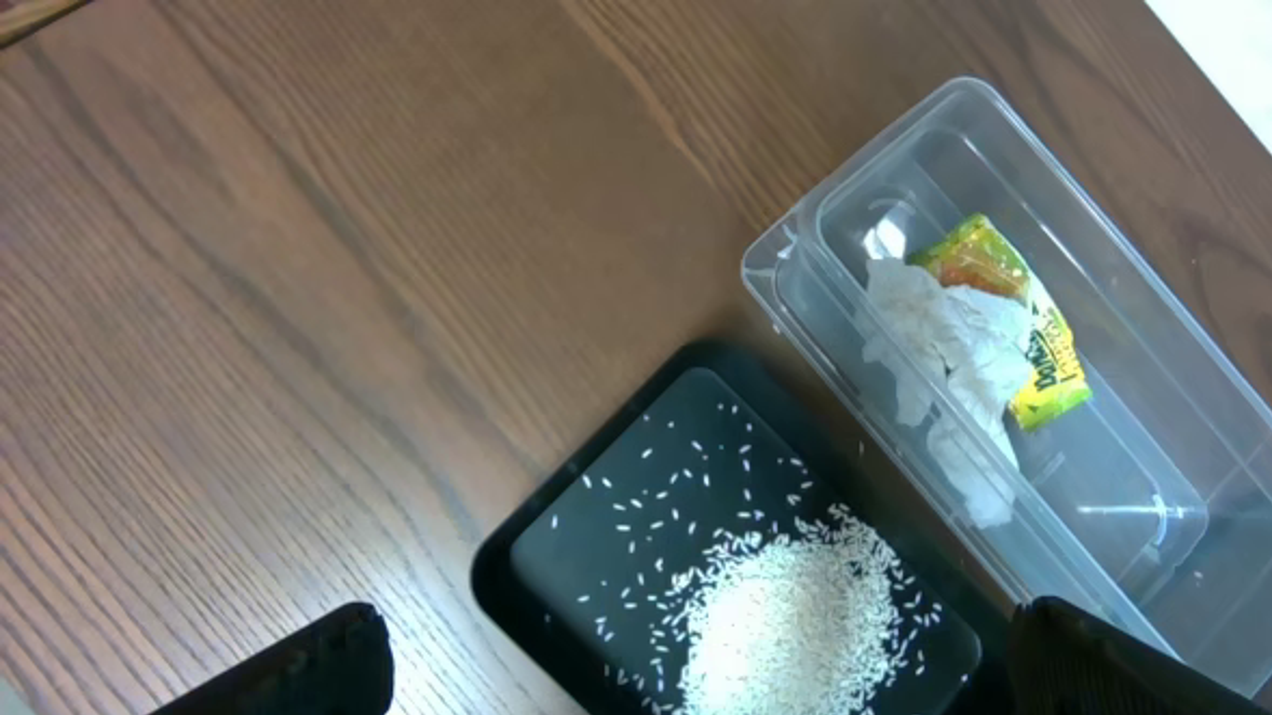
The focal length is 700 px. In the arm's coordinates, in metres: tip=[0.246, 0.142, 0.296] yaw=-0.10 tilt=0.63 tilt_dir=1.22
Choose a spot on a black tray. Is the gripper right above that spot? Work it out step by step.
Black tray: pixel (558, 564)
Going straight down, the gripper lands at: (594, 529)
Gap right in the image ≈ -0.020 m
Gap up in the image ≈ -0.019 m
Image right, in the arm's axes = (cos(yaw), sin(yaw)) = (cos(-0.10), sin(-0.10)) = (0.995, -0.100)
Image up, in the arm's axes = (-sin(yaw), cos(yaw)) = (0.100, 0.995)
Move = gap right × image right + gap up × image up = -0.020 × (0.995, -0.100) + (-0.019) × (0.100, 0.995) = (-0.022, -0.017) m
Goal = tip + move = (0.246, 0.142) + (-0.022, -0.017) = (0.224, 0.125) m
Distance to move = √((-0.022)² + (-0.017)²) = 0.028 m
Lined up (within 0.02 m)? 0.028 ≥ 0.02, so no
